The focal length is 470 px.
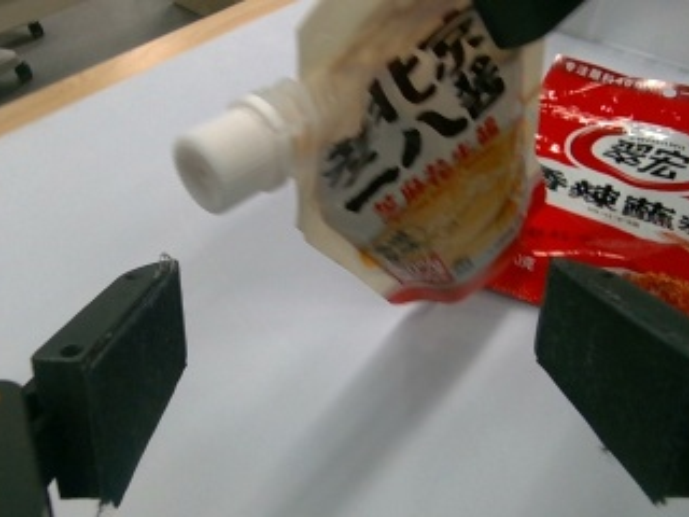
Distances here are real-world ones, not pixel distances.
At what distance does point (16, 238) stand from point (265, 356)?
7.28 inches

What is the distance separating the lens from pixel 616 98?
0.336 metres

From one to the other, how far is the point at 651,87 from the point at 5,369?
0.436m

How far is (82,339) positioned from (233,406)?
15.5 centimetres

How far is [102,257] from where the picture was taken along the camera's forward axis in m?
0.266

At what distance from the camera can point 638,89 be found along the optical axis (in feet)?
1.109

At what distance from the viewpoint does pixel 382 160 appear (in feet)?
0.445

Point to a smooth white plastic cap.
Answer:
(227, 162)

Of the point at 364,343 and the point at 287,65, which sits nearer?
the point at 364,343

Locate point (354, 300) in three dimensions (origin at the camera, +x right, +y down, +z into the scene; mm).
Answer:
(5, 22, 245)

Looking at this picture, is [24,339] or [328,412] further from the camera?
[24,339]

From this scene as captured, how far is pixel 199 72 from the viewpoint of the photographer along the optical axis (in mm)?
397

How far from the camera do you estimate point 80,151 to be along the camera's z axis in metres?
0.331

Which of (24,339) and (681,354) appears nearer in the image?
(681,354)

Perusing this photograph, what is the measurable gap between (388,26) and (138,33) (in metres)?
1.992

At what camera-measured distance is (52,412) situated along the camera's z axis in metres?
0.062

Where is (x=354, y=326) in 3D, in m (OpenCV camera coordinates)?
(0.004, 0.034, 0.235)

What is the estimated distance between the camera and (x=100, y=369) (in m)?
0.064
